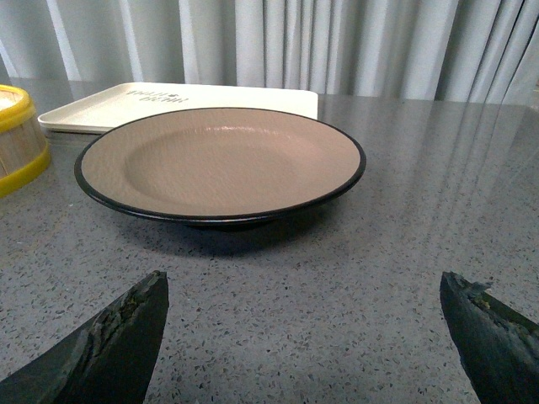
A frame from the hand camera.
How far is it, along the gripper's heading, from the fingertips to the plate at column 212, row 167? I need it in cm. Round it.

20

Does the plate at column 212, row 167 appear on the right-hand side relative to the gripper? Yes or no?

no

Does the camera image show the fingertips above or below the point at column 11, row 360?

above

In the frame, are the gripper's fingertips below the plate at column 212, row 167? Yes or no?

yes

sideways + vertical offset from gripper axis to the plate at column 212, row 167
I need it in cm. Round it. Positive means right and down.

[-6, 5]

